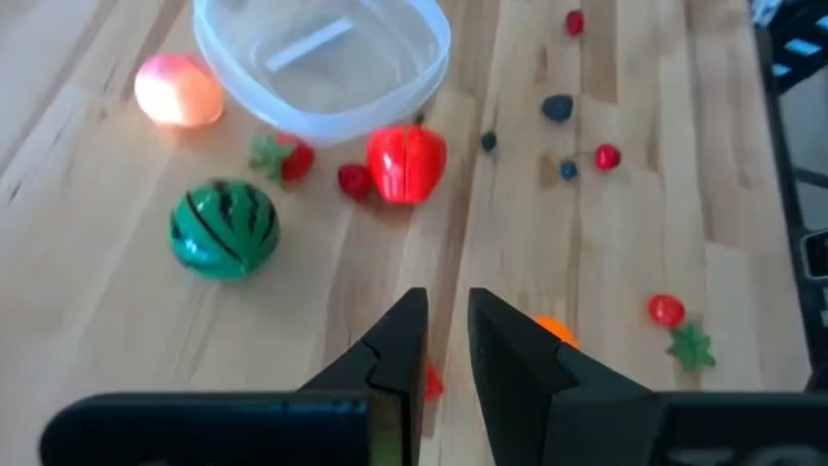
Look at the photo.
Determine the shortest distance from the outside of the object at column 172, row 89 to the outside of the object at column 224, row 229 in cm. 7
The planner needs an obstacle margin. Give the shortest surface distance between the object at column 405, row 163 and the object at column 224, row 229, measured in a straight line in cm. 7
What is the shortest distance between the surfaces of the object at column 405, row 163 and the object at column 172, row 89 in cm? 10
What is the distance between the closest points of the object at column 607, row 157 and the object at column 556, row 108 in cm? 4
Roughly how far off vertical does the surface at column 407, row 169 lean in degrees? 58
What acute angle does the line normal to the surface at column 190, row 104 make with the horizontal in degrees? 34
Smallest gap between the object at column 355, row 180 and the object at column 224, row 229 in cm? 6
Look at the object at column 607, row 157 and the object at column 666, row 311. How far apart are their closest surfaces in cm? 11
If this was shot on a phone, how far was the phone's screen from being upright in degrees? 66
